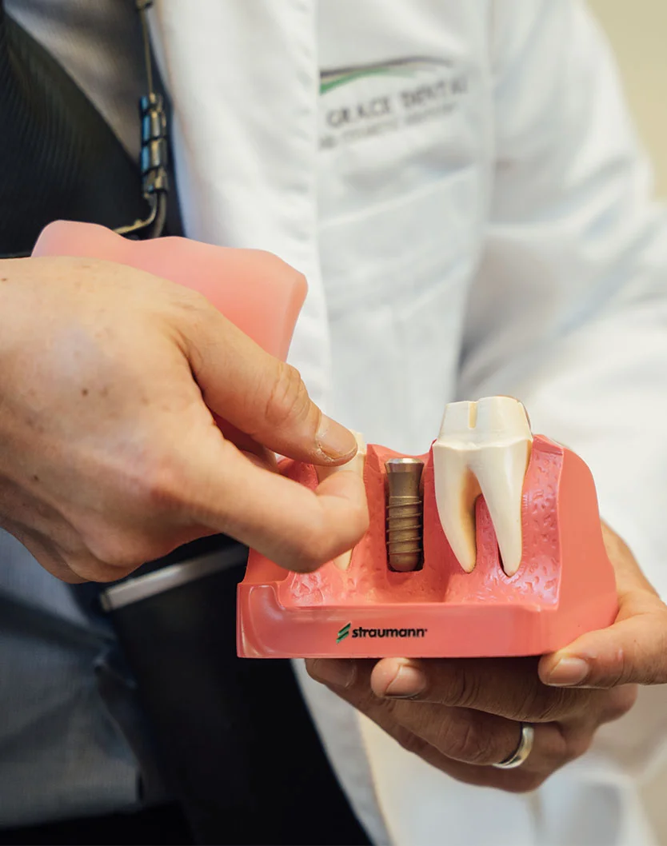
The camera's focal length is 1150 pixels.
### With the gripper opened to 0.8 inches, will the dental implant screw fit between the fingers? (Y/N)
Y

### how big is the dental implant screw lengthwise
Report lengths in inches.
1.2 inches

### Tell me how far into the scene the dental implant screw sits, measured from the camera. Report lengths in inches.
12.0 inches

